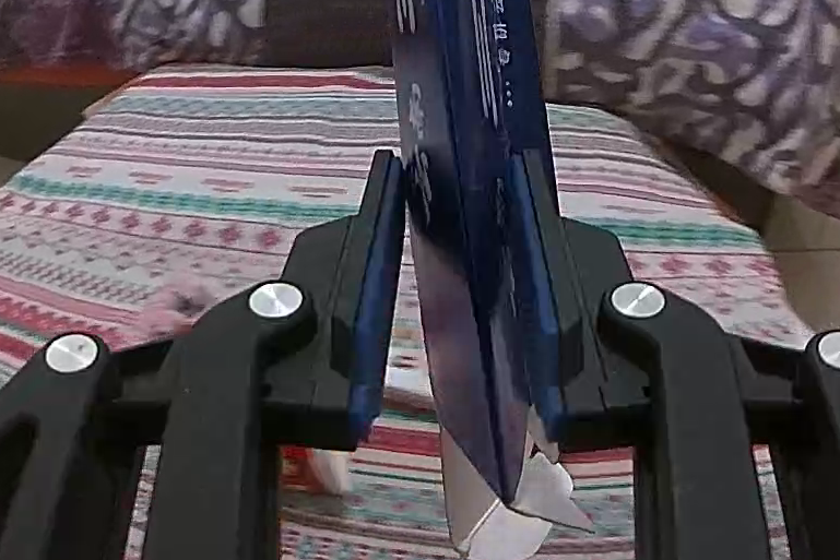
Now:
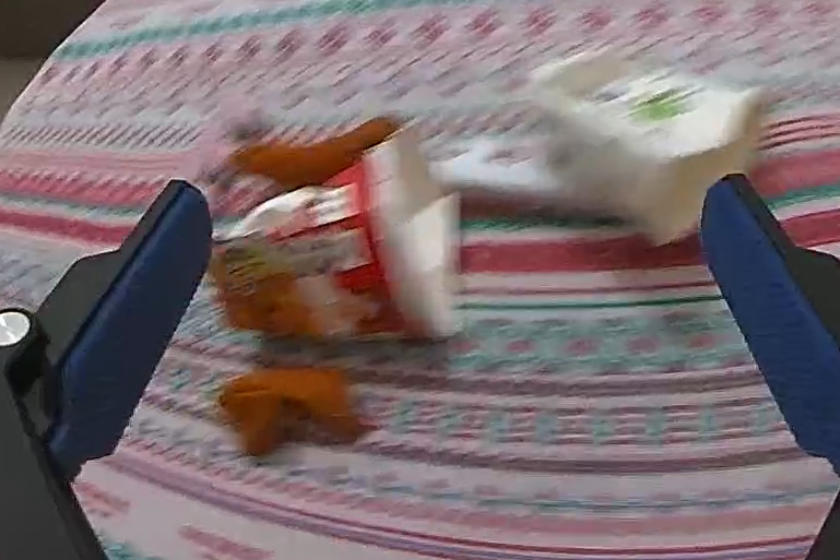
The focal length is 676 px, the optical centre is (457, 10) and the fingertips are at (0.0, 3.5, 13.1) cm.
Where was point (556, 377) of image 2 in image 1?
[426, 531]
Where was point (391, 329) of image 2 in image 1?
[302, 482]
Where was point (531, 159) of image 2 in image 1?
[423, 369]
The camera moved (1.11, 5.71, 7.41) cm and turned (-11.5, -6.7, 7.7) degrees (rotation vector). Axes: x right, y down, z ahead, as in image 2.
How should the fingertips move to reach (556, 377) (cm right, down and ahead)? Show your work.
Same point in image 1: (426, 531)
Lens distortion: too large to triangulate
Depth ≈ 20.7 cm
Right of the camera ≈ 3.4 cm
Down from the camera ≈ 12.7 cm
From the fingertips = (right, down, depth) − fingertips = (3.4, 12.7, 20.7) − (0.0, 3.5, 13.1) = (3.4, 9.2, 7.6) cm
Between the fingers? no
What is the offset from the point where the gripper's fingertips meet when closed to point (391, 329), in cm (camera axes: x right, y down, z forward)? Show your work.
Same point in image 1: (302, 482)
Lens distortion: too large to triangulate
Depth ≈ 22.2 cm
Right of the camera ≈ -2.4 cm
Down from the camera ≈ 11.4 cm
From the fingertips = (right, down, depth) − fingertips = (-2.4, 11.4, 22.2) − (0.0, 3.5, 13.1) = (-2.4, 7.9, 9.1) cm
Between the fingers? no
